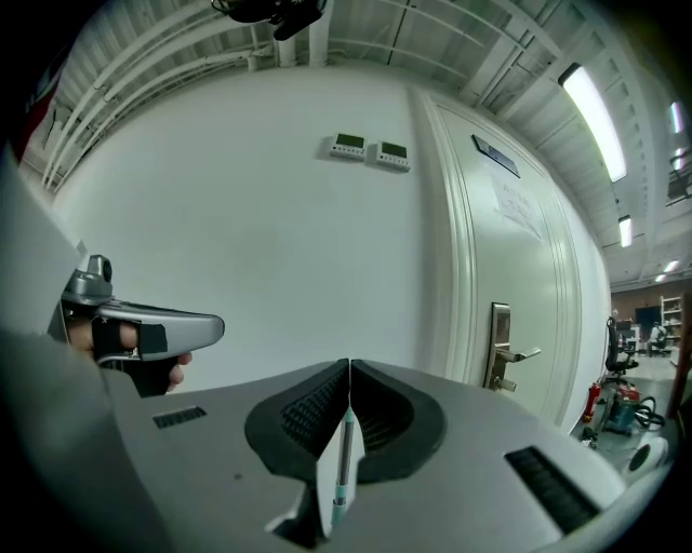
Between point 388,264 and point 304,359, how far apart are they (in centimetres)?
23.1

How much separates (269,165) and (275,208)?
5.06 inches

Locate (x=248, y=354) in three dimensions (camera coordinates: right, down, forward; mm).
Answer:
(-176, 136, 243)

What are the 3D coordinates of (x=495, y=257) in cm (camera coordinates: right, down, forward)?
(41.1, -5.5, 36.8)

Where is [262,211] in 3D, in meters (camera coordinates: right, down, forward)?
(-0.174, -0.132, 0.292)

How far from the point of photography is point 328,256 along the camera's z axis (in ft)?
0.965

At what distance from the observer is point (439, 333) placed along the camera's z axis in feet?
0.961

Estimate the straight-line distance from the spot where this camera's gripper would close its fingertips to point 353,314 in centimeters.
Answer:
17.6

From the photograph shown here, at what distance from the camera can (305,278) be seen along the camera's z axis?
281 mm

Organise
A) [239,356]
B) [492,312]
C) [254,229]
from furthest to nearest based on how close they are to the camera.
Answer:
[492,312], [254,229], [239,356]

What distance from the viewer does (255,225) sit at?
0.285 meters

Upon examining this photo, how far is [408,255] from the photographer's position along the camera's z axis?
319 mm

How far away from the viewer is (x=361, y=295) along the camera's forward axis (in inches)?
11.44

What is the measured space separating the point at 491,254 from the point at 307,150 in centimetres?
55.3

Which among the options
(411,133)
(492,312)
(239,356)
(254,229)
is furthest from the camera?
(411,133)

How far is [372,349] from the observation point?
10.87 inches

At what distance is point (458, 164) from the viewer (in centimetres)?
41.5

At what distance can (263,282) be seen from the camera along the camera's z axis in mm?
269

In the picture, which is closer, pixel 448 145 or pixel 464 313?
pixel 464 313

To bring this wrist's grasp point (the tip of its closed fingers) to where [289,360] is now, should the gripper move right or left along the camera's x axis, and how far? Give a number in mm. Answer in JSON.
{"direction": "left", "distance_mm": 95}

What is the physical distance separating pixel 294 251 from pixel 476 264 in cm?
42.3

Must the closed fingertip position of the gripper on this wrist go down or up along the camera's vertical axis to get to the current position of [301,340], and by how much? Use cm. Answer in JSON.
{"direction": "down", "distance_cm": 5.5}

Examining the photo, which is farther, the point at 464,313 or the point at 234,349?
the point at 464,313

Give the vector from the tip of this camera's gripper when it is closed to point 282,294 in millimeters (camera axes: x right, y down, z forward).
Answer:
(-108, -23, 164)

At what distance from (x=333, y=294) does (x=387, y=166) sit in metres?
0.335

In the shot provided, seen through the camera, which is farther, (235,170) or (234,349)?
(235,170)

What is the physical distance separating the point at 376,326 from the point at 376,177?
0.328 metres
